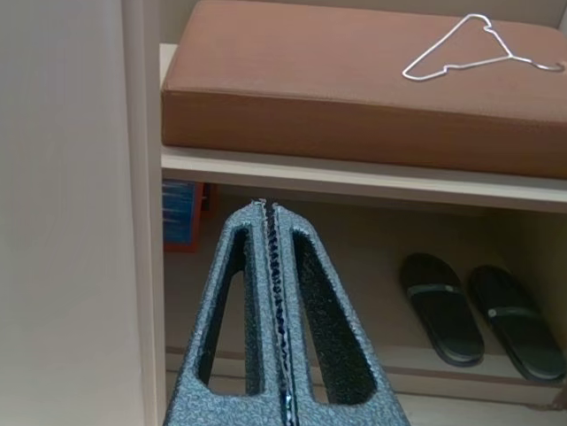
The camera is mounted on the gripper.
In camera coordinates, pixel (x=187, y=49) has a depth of 870 millimeters.
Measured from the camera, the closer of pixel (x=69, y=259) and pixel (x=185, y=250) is pixel (x=69, y=259).
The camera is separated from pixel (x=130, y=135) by 468 millimeters.
